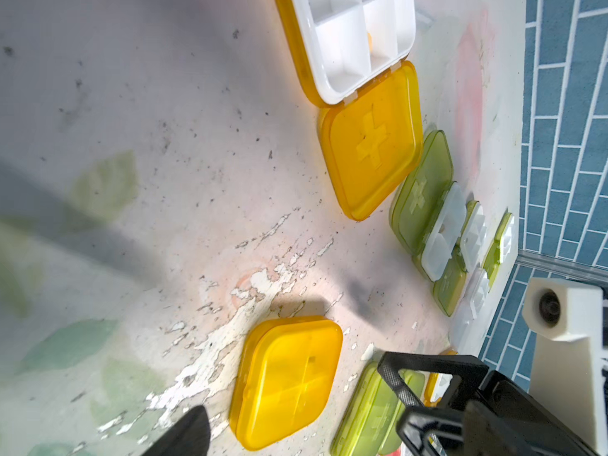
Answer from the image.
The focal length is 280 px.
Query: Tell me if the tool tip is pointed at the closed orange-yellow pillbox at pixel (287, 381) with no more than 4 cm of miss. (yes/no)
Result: no
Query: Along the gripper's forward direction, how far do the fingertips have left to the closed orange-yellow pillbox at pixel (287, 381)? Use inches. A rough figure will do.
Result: About 2 in.
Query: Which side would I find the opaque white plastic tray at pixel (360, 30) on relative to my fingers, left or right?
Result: I'd say right.
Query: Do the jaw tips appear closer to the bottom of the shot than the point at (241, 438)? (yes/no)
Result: No.
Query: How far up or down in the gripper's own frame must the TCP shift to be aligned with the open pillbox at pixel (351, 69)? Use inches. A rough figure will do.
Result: The gripper's vertical error to the open pillbox at pixel (351, 69), expressed in its own frame, is 4 in up.
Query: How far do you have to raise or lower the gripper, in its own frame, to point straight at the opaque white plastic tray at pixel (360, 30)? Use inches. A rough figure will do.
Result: The TCP, moving up or down in the gripper frame to center on the opaque white plastic tray at pixel (360, 30), needs to go 5 in up.
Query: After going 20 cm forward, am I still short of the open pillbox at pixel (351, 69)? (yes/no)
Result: no
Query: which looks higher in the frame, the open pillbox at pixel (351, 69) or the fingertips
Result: In the frame, the open pillbox at pixel (351, 69) appears higher than the fingertips.
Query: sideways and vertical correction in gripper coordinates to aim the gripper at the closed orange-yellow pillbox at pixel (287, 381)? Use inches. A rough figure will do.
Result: Move 1 in to the left and 2 in down.
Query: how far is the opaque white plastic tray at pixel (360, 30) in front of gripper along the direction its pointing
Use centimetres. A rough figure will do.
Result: Roughly 11 cm ahead of the tips.
